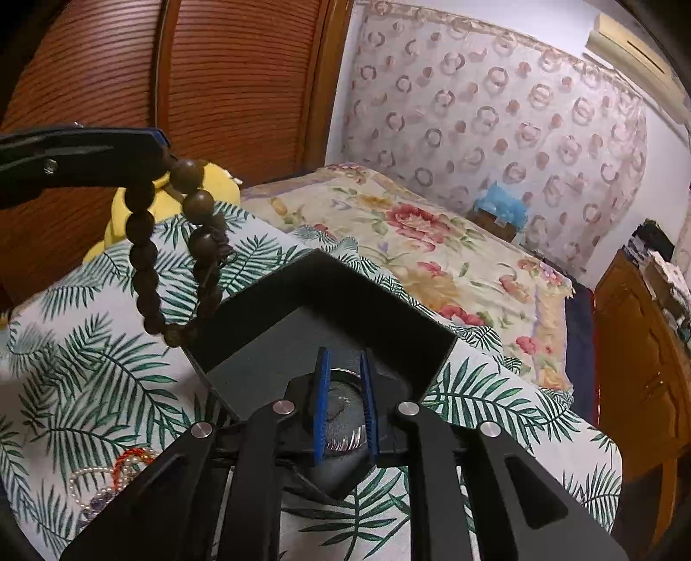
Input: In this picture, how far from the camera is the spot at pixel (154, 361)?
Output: roughly 17.0 cm
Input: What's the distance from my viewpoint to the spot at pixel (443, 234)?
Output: roughly 100.3 cm
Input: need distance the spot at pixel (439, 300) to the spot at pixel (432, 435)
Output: roughly 66.6 cm
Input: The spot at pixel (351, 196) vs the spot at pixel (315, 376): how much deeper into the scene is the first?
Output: roughly 98.2 cm
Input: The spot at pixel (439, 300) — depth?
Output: roughly 68.8 cm
